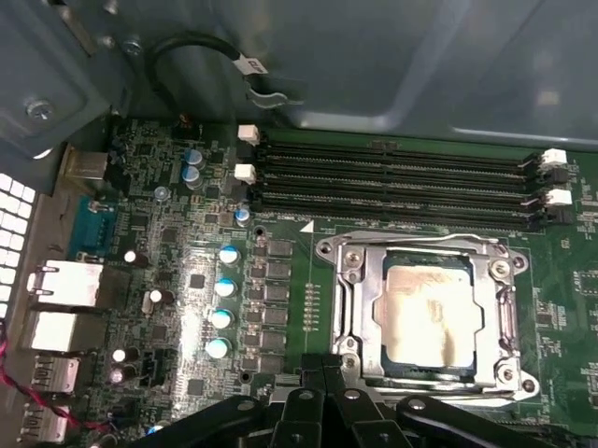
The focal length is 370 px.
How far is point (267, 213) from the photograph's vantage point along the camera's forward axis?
0.593 feet

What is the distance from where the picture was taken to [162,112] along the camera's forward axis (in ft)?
0.609

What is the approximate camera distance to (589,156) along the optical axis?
19.4 cm

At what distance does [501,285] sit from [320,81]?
4.89 inches

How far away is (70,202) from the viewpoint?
0.161 metres

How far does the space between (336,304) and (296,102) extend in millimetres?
98

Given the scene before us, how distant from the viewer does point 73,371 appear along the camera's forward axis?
0.481 ft

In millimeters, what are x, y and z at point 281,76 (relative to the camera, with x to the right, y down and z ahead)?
(-7, -67, 162)

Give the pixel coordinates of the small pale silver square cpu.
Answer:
(429,313)

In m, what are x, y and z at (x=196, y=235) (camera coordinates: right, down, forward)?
(-0.048, 0.004, 0.178)

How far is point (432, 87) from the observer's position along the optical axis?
0.517 feet

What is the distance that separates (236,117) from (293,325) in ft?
0.350

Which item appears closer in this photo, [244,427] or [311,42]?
[244,427]

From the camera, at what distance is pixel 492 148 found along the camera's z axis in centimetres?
19.1

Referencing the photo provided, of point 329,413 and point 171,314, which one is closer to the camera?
point 329,413

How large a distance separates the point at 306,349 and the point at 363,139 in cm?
10.7

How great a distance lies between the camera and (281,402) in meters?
0.114

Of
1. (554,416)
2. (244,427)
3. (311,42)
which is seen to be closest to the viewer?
(244,427)
